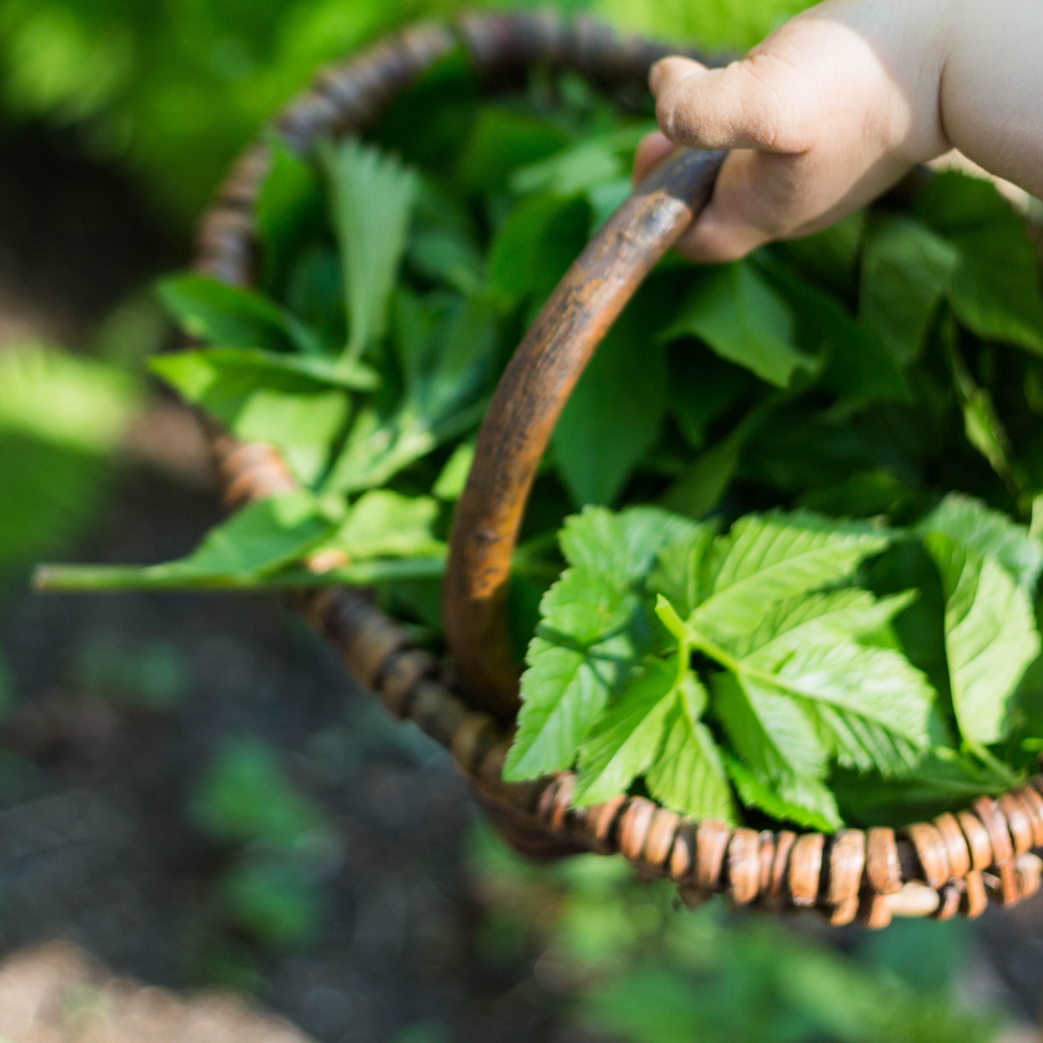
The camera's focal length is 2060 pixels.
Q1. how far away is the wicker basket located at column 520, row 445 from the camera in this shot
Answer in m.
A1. In camera coordinates, the wicker basket located at column 520, row 445 has a depth of 0.461 meters.

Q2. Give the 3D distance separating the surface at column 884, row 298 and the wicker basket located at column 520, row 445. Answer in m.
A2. As the crow flies, the surface at column 884, row 298 to the wicker basket located at column 520, row 445 is 0.127 meters.

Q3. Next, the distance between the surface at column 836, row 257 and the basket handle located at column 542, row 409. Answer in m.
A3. Taking depth into account, the surface at column 836, row 257 and the basket handle located at column 542, row 409 are 0.127 meters apart.

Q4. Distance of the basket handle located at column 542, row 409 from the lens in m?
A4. The distance from the camera to the basket handle located at column 542, row 409 is 0.458 meters.

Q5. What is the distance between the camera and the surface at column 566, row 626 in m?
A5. In this image, the depth of the surface at column 566, row 626 is roughly 0.480 meters.

